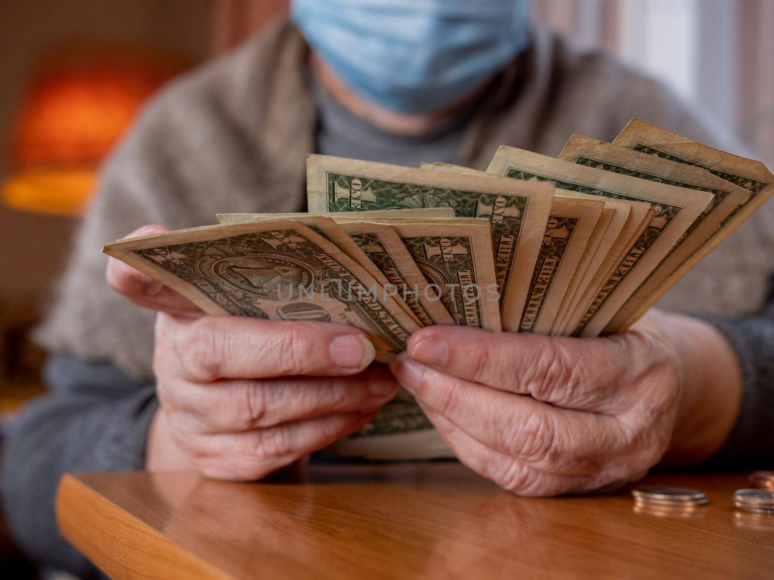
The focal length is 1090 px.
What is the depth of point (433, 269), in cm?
30.5
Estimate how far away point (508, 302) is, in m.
0.31
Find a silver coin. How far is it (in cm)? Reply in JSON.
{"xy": [670, 501], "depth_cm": 30.7}
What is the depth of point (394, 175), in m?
0.30
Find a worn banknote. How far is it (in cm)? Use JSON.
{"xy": [270, 276], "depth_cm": 31.1}
